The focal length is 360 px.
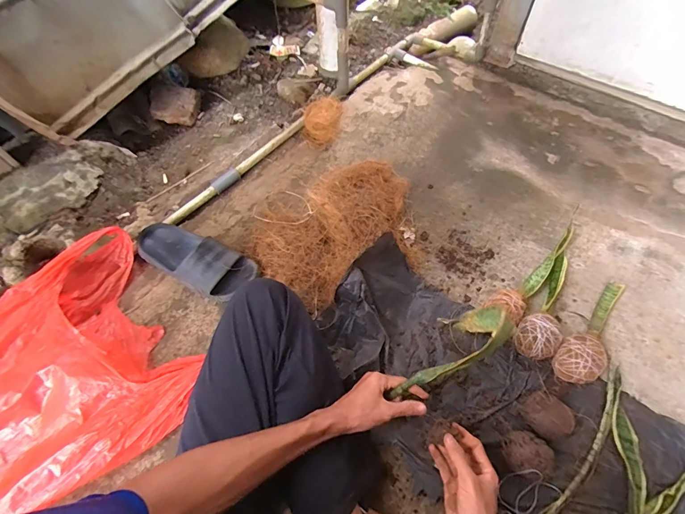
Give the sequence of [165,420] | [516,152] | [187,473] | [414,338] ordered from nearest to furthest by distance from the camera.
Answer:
1. [187,473]
2. [165,420]
3. [414,338]
4. [516,152]

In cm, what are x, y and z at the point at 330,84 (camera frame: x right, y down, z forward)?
(-3.6, -52.5, 108.2)

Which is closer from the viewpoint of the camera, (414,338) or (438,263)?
(414,338)

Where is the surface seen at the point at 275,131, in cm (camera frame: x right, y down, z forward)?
(-18.2, -33.9, 96.1)

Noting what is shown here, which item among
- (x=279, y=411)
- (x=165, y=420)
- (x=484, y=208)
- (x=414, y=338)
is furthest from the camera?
(x=484, y=208)

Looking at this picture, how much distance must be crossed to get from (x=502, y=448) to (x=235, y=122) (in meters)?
0.988

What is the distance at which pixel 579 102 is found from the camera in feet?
3.289

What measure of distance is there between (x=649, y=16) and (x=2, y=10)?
4.514ft

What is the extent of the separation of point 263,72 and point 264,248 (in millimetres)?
718

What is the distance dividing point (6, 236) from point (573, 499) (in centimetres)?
113.6

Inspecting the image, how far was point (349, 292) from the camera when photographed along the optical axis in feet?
2.131

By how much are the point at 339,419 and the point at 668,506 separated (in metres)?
0.504

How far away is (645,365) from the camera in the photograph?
2.085 ft

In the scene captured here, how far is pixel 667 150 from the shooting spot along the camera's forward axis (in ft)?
3.008

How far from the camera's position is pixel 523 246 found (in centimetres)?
77.3

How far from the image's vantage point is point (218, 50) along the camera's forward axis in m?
1.021

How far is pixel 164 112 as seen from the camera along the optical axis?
3.325ft

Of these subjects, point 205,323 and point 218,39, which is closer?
point 205,323

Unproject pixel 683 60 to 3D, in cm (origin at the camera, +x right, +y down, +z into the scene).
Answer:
(83.5, -48.1, 86.9)

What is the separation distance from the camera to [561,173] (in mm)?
880

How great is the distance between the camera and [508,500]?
0.512 meters

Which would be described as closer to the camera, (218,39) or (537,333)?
(537,333)

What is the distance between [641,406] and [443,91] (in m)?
0.888
